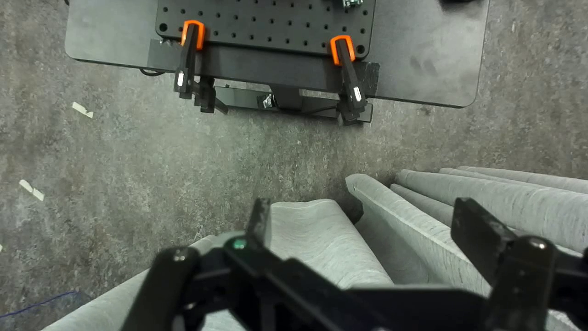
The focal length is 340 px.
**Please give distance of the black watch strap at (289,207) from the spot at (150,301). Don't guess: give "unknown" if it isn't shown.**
unknown

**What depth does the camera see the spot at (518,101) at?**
139.1 centimetres

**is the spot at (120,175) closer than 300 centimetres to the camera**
yes

